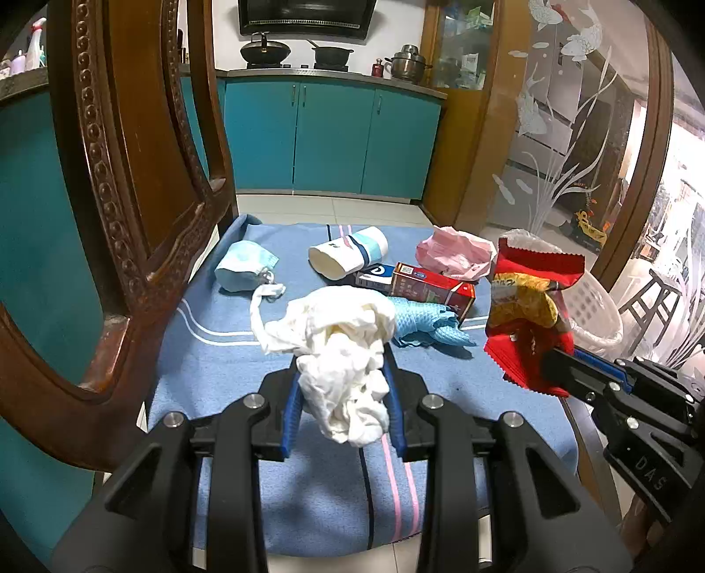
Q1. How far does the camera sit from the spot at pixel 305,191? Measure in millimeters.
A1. around 1607 millimeters

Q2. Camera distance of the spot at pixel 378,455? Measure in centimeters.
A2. around 18.1 centimeters

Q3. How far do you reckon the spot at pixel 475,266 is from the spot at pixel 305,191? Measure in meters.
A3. around 1.491 meters

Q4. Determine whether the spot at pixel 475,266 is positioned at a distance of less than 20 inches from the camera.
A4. yes

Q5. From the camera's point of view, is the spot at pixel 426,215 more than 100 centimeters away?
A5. yes

